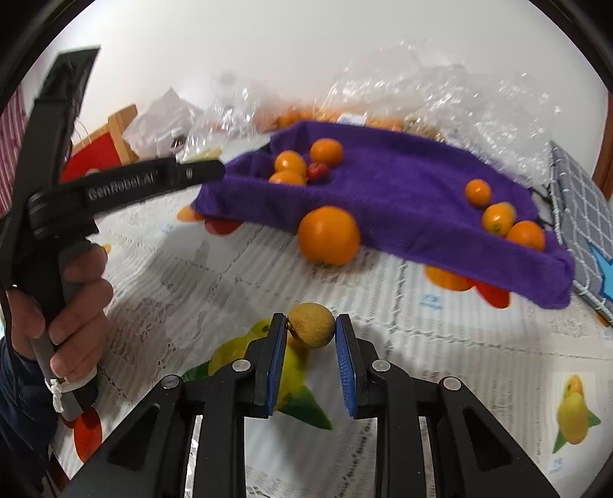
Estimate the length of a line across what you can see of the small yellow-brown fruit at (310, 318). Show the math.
True size: about 2.5 cm
Edge pixels: (308, 302), (316, 348)
Apparent size = sqrt((316 - 308)^2 + (348 - 302)^2) = 47 px
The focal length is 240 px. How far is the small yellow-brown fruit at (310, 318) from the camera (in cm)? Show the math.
Distance = focal length * true size / apparent size = 240 * 2.5 / 47 = 12.8 cm
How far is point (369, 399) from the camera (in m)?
0.067
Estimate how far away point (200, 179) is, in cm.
14.0
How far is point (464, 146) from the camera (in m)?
0.262
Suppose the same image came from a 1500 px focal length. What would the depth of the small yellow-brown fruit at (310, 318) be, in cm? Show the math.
Distance = focal length * true size / apparent size = 1500 * 2.5 / 47 = 79.8 cm
